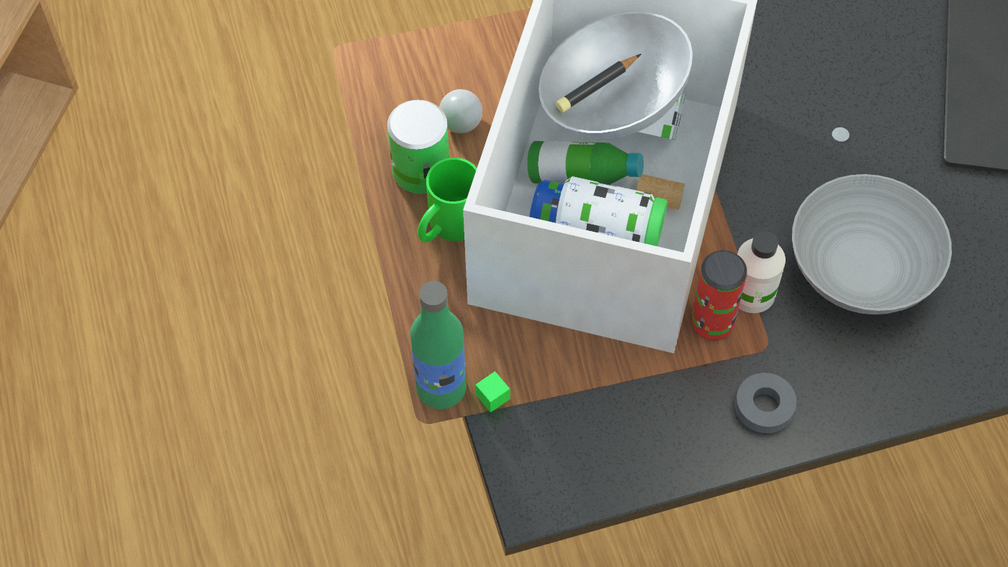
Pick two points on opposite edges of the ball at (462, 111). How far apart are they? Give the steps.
Actual size ≈ 5.4 cm
Edge pixels: (454, 90), (470, 130)
Apparent size = √((470 - 454)² + (130 - 90)²) = 43 px
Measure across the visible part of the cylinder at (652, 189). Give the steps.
Actual size ≈ 5.7 cm
Edge pixels: (637, 186), (681, 196)
Apparent size = √((681 - 637)² + (196 - 186)²) = 45 px
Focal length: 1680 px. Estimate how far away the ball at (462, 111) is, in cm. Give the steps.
Depth = focal length × actual size / apparent size = 1680 × 5.4 / 43 = 211.0 cm
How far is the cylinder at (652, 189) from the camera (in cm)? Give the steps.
Depth = focal length × actual size / apparent size = 1680 × 5.7 / 45 = 212.8 cm
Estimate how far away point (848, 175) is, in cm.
216.5
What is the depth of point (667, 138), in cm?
218.9
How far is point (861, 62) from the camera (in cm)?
225.3
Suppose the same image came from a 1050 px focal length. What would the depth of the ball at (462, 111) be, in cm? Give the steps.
Depth = focal length × actual size / apparent size = 1050 × 5.4 / 43 = 131.9 cm
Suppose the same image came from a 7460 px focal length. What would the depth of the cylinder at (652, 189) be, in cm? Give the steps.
Depth = focal length × actual size / apparent size = 7460 × 5.7 / 45 = 944.9 cm
